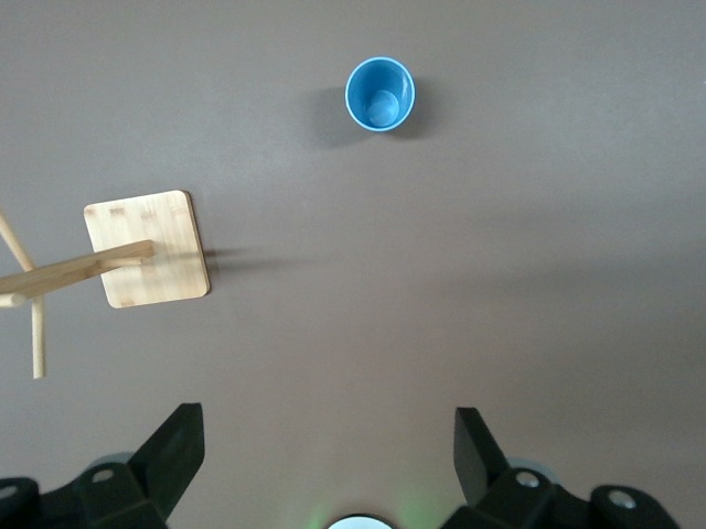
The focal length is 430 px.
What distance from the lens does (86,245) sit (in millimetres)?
644

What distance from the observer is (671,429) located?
65.7 cm

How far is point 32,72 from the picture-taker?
23.45 inches

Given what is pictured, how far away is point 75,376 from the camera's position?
2.274ft

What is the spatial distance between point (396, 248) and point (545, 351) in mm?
275

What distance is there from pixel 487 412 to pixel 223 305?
0.442m

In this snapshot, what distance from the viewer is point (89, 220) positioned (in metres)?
0.624

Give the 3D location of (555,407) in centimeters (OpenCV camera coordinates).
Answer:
(30.9, 21.4, 66.0)

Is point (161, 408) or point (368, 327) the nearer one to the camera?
point (368, 327)

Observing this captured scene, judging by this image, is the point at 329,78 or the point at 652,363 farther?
the point at 652,363

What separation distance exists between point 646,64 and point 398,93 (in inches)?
12.84

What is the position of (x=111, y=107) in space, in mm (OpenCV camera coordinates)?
(-346, -229, 599)

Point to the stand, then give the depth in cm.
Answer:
(149, 247), 61.5 cm

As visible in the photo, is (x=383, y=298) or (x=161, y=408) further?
(x=161, y=408)

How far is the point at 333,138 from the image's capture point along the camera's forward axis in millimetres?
593

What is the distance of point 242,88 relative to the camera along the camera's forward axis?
1.920 ft

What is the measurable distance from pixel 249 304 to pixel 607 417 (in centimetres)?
57.9

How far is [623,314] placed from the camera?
62.4 cm

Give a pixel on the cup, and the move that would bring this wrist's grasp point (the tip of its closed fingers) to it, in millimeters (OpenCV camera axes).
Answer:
(382, 95), offset (45, -297, 412)
